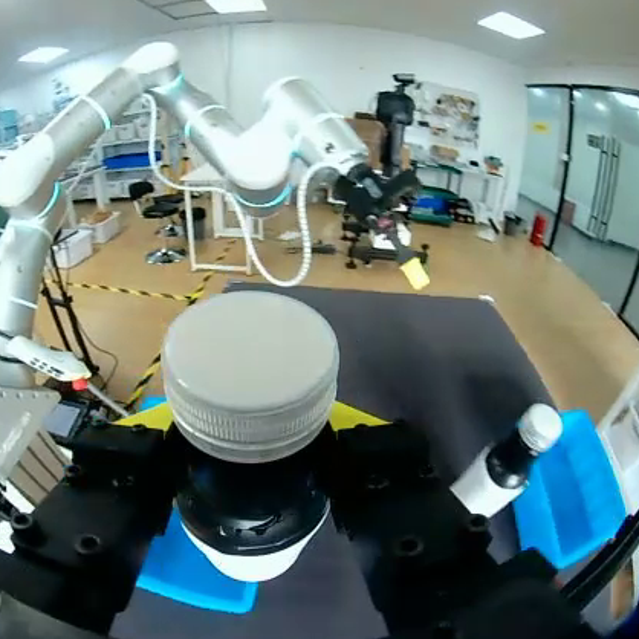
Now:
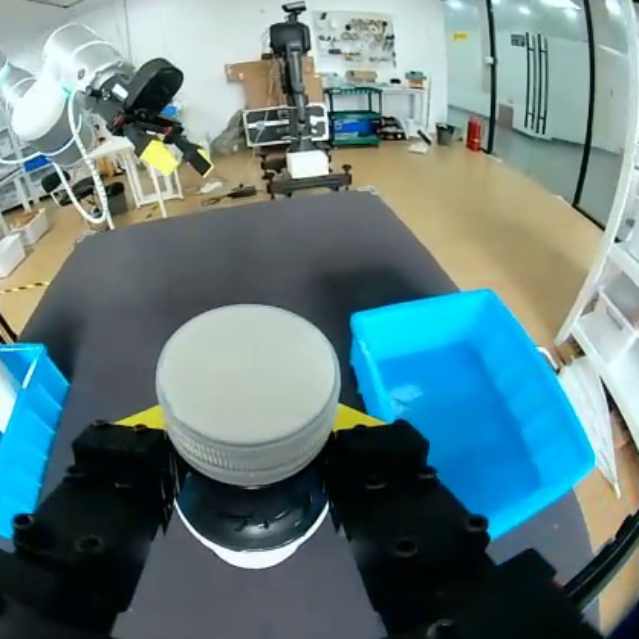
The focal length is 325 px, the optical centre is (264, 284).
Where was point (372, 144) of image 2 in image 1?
[444, 224]
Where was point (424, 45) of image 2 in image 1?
[506, 130]
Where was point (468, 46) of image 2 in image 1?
[546, 139]
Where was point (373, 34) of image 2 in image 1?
[461, 112]
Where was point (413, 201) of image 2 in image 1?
[478, 290]
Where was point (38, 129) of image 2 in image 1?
[261, 181]
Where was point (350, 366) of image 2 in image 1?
hidden
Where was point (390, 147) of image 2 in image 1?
[460, 230]
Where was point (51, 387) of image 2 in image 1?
hidden
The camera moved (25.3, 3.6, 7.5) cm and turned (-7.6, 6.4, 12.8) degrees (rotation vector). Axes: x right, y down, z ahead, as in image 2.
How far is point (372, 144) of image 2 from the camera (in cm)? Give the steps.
Same point in image 1: (444, 224)
Lens distortion: too large to triangulate
Estimated depth ≈ 348.0 cm
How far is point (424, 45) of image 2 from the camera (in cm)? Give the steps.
Same point in image 1: (506, 130)
Lens distortion: too large to triangulate
Estimated depth ≈ 314.9 cm
